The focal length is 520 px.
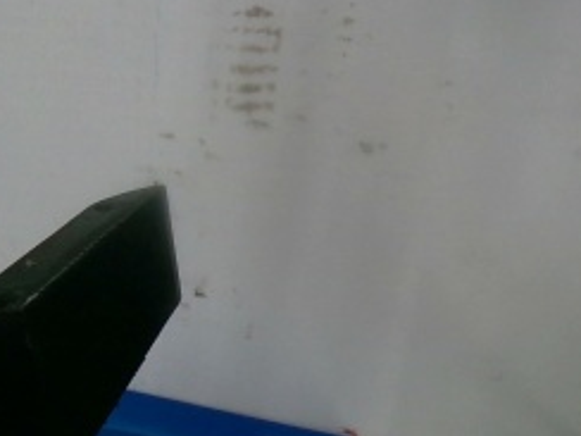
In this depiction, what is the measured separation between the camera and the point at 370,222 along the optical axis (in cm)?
31.4

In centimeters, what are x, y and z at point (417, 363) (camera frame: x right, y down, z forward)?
(8.1, 9.1, 32.2)

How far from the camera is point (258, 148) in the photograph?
1.058ft

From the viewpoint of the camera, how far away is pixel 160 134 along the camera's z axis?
0.336 meters

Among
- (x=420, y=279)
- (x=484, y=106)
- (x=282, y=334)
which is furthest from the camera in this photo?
(x=282, y=334)

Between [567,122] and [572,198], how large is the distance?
4.5 centimetres

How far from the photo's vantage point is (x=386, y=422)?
333 mm

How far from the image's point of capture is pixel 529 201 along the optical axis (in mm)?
289

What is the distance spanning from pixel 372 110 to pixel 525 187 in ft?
0.330

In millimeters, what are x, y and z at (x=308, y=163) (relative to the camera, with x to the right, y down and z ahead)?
(12, -34, 316)

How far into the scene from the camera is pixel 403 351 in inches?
12.70

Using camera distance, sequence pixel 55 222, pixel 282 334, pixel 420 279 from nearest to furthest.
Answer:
pixel 420 279 < pixel 282 334 < pixel 55 222

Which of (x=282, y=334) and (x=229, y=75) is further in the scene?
(x=282, y=334)

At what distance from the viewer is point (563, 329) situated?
297 millimetres

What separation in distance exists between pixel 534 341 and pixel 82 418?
0.291m

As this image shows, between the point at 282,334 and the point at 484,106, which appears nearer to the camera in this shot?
the point at 484,106

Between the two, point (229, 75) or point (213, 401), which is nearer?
point (229, 75)

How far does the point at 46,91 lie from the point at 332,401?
271 millimetres

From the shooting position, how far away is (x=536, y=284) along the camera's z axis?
0.296 meters

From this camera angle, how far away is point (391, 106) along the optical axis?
0.298 m

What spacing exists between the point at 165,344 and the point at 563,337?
0.254m

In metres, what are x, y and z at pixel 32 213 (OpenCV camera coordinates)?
(-0.169, -0.004, 0.368)

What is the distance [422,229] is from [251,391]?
0.156 m
